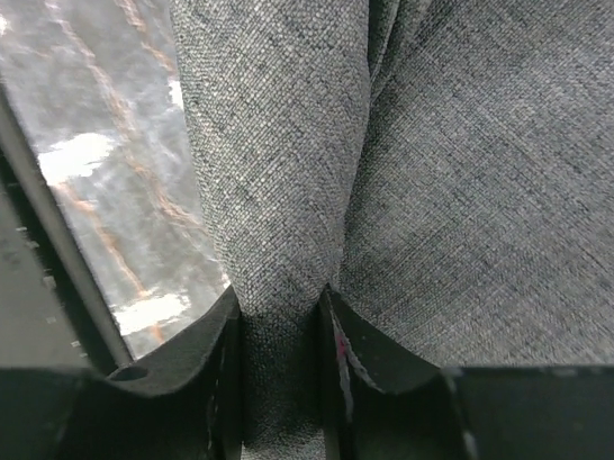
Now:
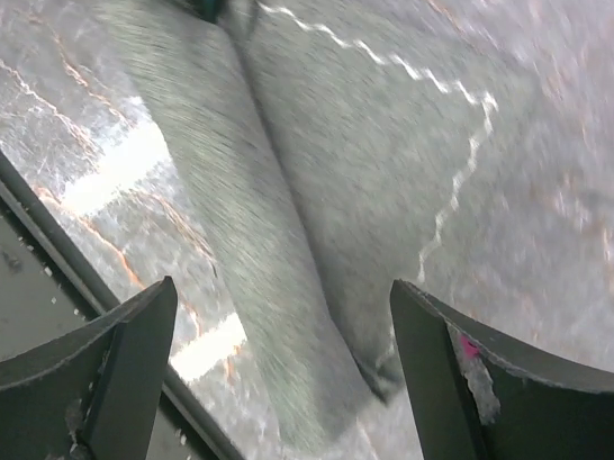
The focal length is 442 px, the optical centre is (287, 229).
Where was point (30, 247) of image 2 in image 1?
[33, 244]
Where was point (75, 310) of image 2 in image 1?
[76, 341]
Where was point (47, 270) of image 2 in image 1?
[49, 280]
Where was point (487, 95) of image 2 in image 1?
out of view
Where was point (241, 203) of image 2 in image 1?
hidden
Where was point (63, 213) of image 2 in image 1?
[78, 213]
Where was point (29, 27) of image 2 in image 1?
out of view
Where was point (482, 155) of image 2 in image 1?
out of view
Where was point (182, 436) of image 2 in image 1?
out of view
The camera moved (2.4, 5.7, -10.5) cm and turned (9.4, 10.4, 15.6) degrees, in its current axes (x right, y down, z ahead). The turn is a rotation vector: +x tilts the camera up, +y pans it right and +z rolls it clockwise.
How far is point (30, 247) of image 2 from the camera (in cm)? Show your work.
In image 1: (33, 244)
Lens distortion: small
Corrected for the turn = (33, 244) rotated by (-9.4, -10.4, -15.6) degrees = (-71, 417)
Parallax in y = 417 − 247 = 170 px
Pixels from centre = 417 − 229 = 188 px
Depth = (focal length × move down − pixels from centre × move ahead) ÷ parallax = (442 × 5.7 − 188 × (-10.5)) ÷ 170 = (2519.4 − (-1974)) ÷ 170 = 4493.4 ÷ 170 = 26.4 cm
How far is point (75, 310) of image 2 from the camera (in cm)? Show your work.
In image 1: (76, 341)
Lens distortion: small
Corrected for the turn = (76, 341) rotated by (-9.4, -10.4, -15.6) degrees = (5, 516)
Parallax in y = 516 − 310 = 206 px
Pixels from centre = 516 − 229 = 287 px
Depth = (focal length × move down − pixels from centre × move ahead) ÷ parallax = (442 × 5.7 − 287 × (-10.5)) ÷ 206 = (2519.4 − (-3013.5)) ÷ 206 = 5532.9 ÷ 206 = 26.9 cm
